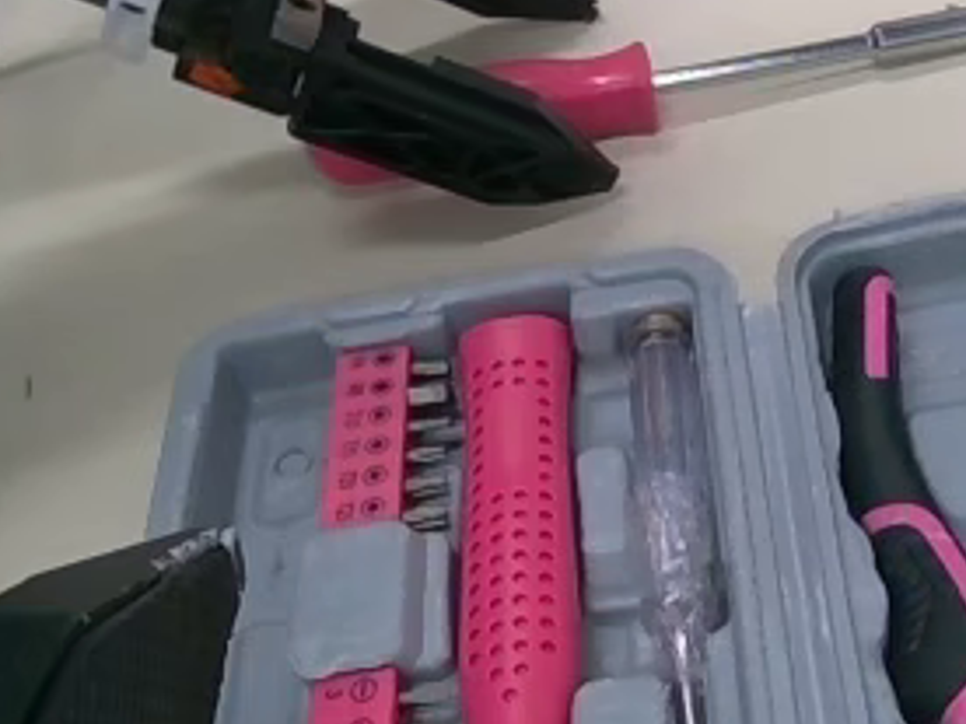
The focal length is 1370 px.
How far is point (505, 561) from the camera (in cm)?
24.8
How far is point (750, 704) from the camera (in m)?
0.222
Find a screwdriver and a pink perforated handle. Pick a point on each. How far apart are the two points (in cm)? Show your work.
Screwdriver: at (610, 96), depth ≈ 32.7 cm
Pink perforated handle: at (516, 578), depth ≈ 24.7 cm
Offset in the image plane ≈ 10.9 cm
Depth offset = 32.7 - 24.7 = 8.0 cm
Distance = √(offset in the image plane² + depth offset²) = √(10.9² + 8.0²) = 13.5 cm
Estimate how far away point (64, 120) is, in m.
0.395
